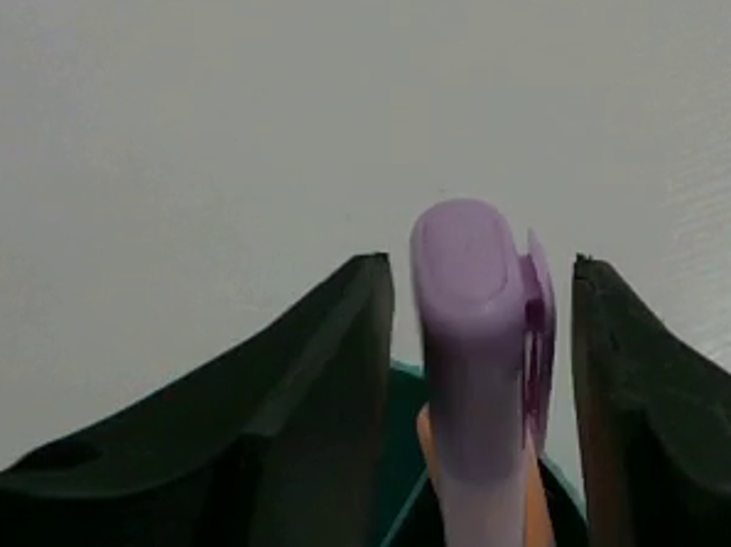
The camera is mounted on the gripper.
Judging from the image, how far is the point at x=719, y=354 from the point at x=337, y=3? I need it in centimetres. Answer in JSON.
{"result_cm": 18.8}
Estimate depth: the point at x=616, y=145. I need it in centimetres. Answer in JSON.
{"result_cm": 32.8}
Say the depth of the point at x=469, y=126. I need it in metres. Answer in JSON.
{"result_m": 0.339}
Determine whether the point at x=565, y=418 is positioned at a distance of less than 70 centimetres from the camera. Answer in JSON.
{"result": true}
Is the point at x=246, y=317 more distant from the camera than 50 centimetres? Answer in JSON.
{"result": false}
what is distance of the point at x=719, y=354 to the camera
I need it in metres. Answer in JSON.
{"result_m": 0.307}
